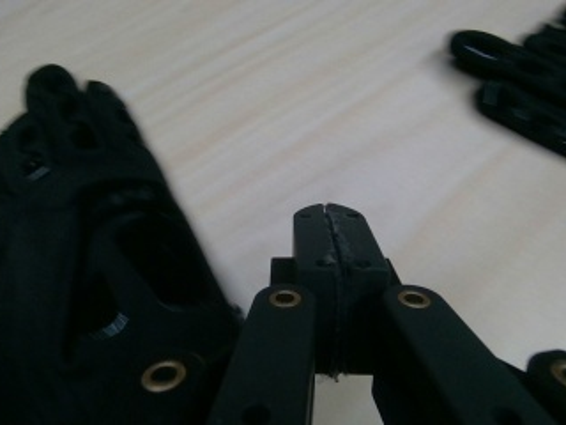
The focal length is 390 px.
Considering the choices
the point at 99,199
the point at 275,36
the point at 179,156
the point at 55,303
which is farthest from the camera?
the point at 275,36

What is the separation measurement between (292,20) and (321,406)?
0.675 ft

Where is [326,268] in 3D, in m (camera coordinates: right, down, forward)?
(0.009, 0.012, 0.080)

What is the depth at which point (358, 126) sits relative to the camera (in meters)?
0.187

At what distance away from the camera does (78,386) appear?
122 millimetres

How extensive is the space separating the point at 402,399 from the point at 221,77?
190mm

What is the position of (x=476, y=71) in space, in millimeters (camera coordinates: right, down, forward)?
(100, -73, 195)

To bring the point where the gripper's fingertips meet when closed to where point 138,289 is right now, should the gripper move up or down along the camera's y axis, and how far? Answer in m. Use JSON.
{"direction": "down", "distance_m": 0.020}

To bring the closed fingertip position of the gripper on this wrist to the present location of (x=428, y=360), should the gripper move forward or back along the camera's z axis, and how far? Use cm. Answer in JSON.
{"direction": "back", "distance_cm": 5.8}

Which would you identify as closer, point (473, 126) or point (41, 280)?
point (41, 280)

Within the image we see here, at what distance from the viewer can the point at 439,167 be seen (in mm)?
172

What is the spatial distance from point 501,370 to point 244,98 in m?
0.179

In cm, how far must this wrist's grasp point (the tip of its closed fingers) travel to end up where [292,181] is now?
6.8

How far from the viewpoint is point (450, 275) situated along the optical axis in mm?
150

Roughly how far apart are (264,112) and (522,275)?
0.138 meters

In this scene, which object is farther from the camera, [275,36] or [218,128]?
[275,36]

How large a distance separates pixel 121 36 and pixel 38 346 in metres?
0.187

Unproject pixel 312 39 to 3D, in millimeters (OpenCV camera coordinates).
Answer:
(17, -99, 219)

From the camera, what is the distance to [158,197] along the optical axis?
0.549ft

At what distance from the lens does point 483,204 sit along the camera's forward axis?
162 mm

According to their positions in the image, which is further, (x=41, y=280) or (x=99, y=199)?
(x=99, y=199)

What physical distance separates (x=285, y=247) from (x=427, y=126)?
0.298 ft

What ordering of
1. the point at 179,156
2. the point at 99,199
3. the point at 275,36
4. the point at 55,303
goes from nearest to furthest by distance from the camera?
the point at 55,303 < the point at 99,199 < the point at 179,156 < the point at 275,36

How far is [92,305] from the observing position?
13.6 cm

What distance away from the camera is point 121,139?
0.183 metres

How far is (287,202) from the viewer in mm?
172

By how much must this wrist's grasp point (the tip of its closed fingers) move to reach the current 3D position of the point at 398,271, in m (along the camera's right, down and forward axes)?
(0.034, 0.016, 0.039)
